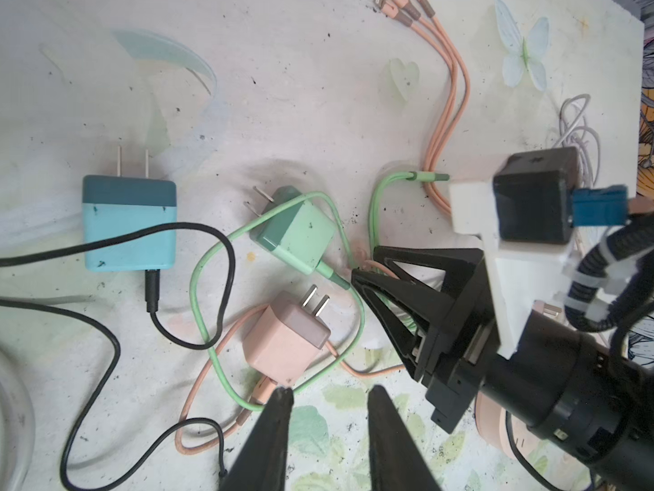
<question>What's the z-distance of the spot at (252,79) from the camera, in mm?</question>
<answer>202 millimetres</answer>
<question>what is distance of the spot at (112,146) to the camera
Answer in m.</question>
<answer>0.171 metres</answer>
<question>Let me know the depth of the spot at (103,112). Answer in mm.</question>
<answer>167 millimetres</answer>
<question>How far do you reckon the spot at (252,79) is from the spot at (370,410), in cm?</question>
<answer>19.7 centimetres</answer>
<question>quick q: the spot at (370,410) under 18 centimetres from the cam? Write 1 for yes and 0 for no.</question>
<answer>1</answer>
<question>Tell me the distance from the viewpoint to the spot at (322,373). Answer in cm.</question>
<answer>24.0 centimetres</answer>
